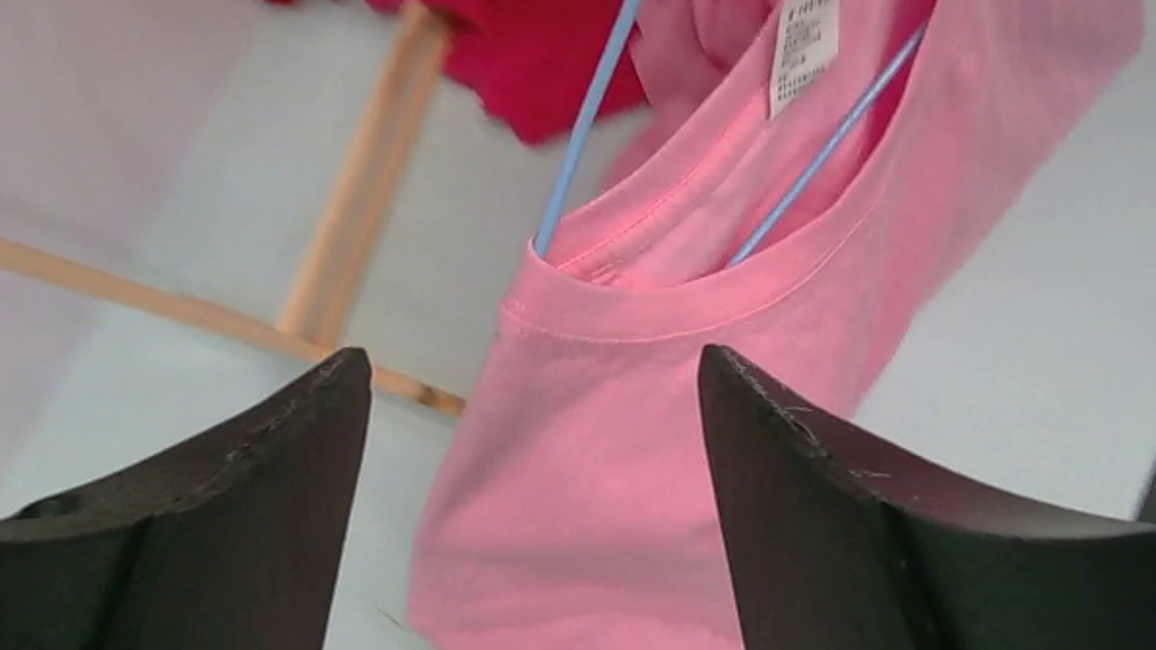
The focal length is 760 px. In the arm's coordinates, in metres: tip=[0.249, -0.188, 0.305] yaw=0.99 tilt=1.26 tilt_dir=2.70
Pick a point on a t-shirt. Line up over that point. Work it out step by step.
T-shirt: pixel (652, 447)
Spot straight below the gripper: (686, 446)
Error right in the image ~ -0.011 m
Error up in the image ~ 0.000 m
Image right, in the arm's axes = (cos(yaw), sin(yaw)) = (cos(0.99), sin(0.99)) = (0.549, 0.836)
Image up, in the arm's axes = (-sin(yaw), cos(yaw)) = (-0.836, 0.549)
Move = error right * image right + error up * image up = -0.011 * (0.549, 0.836) + 0.000 * (-0.836, 0.549) = (-0.006, -0.009) m
New position = tip + move = (0.249, -0.188) + (-0.006, -0.009) = (0.243, -0.197) m
Distance to move = sqrt((-0.006)**2 + (-0.009)**2) = 0.011 m
Lined up already (within 0.02 m)? 0.011 < 0.02, so yes
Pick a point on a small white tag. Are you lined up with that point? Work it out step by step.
Small white tag: pixel (807, 41)
Spot straight below the gripper: (686, 446)
Error right in the image ~ 0.059 m
Error up in the image ~ 0.116 m
Image right, in the arm's axes = (cos(yaw), sin(yaw)) = (cos(0.99), sin(0.99)) = (0.549, 0.836)
Image up, in the arm's axes = (-sin(yaw), cos(yaw)) = (-0.836, 0.549)
Move = error right * image right + error up * image up = 0.059 * (0.549, 0.836) + 0.116 * (-0.836, 0.549) = (-0.065, 0.113) m
New position = tip + move = (0.249, -0.188) + (-0.065, 0.113) = (0.184, -0.075) m
Distance to move = sqrt((-0.065)**2 + 0.113**2) = 0.130 m
Lined up (within 0.02 m)? 0.130 >= 0.02, so no
